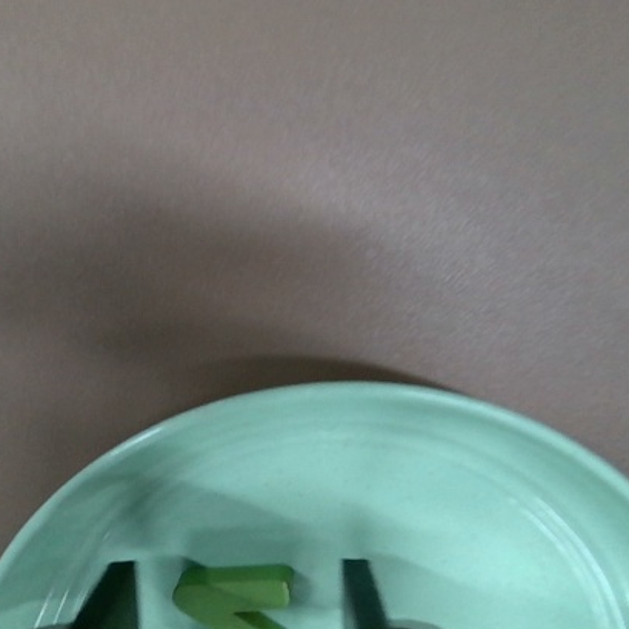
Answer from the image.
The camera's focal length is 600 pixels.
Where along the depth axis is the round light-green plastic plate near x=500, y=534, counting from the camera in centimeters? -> ~15.8 centimetres
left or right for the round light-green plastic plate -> right
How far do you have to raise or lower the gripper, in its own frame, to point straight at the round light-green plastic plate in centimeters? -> up 1.7 centimetres
